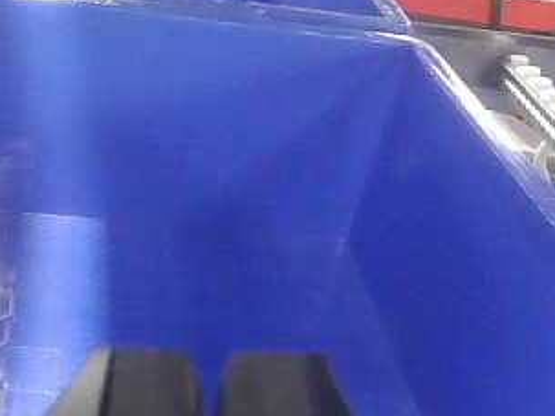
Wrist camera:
how far away is pixel column 143, row 46 from the camera in this shot 60.8 cm
Along the viewing direction, how far away is pixel column 173, row 367? 11.3 cm
the depth at pixel column 167, row 330? 57.3 cm
What is the depth value of pixel column 92, row 244? 63.5 cm
Measure pixel column 173, row 367 to pixel column 83, row 264, straight line. 51.3 cm
Find the distance between pixel column 211, row 32 and the camera. 61.2 cm
Where along the depth axis is pixel column 83, row 264, counting from the camera? 61.1 cm
